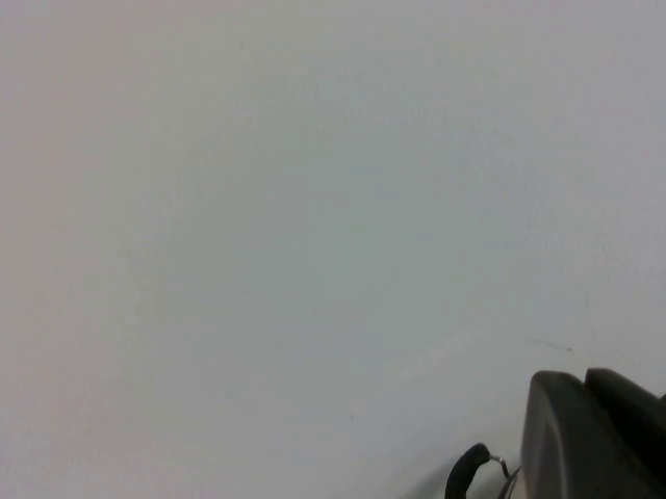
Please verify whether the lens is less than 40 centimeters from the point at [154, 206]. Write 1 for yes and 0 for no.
0
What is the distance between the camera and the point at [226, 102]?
Approx. 50.7 centimeters
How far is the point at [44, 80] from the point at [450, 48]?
Approx. 33.1 centimeters
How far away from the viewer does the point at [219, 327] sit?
Approx. 54.8 centimeters
